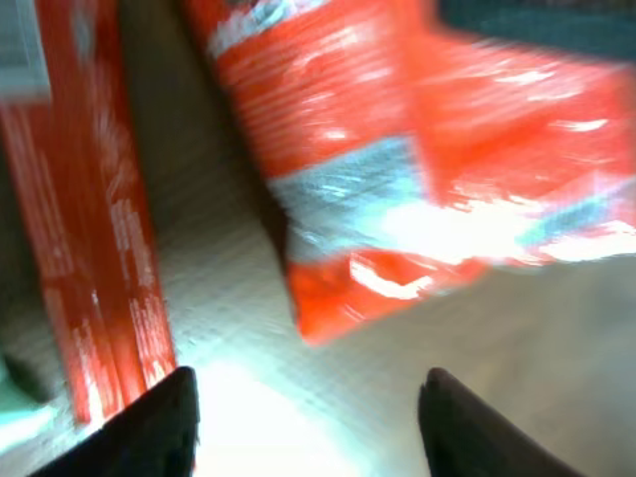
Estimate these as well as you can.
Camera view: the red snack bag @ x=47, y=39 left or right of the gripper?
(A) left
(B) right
A
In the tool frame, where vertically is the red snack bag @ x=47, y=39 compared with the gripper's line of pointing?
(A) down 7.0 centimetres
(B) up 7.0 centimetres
B
